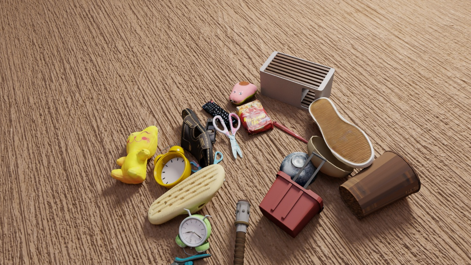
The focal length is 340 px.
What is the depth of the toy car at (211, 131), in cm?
113.1
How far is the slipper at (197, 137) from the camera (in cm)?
107.7
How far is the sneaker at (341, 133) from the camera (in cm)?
102.2
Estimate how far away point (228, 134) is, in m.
1.099
